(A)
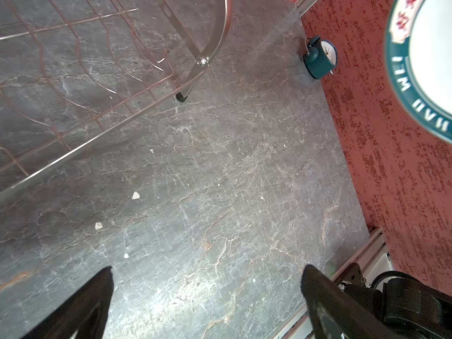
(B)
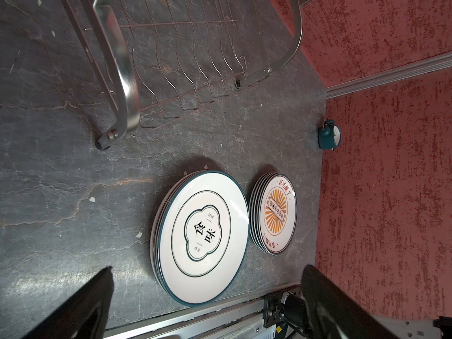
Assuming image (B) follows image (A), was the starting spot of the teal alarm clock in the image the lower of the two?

no

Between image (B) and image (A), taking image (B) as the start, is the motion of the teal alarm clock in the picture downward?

no

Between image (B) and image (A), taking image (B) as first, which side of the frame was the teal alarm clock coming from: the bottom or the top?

the bottom

